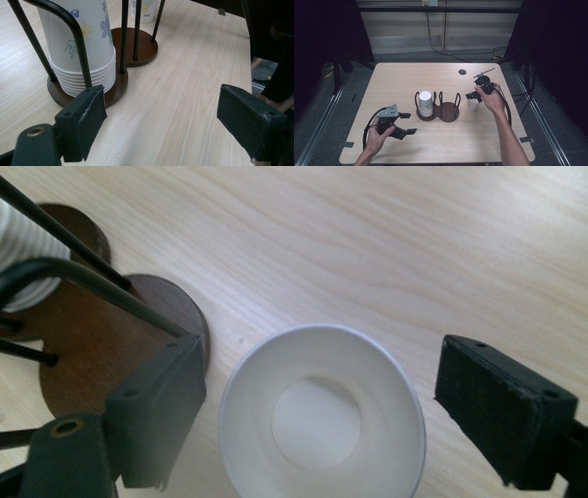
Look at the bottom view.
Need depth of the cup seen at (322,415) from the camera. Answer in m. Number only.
0.180
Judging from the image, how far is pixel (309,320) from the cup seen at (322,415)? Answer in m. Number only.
0.061
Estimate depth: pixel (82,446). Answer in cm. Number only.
5.4
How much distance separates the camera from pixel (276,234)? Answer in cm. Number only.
21.7
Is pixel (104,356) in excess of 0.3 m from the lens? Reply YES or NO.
NO
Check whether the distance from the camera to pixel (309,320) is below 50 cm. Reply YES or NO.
YES
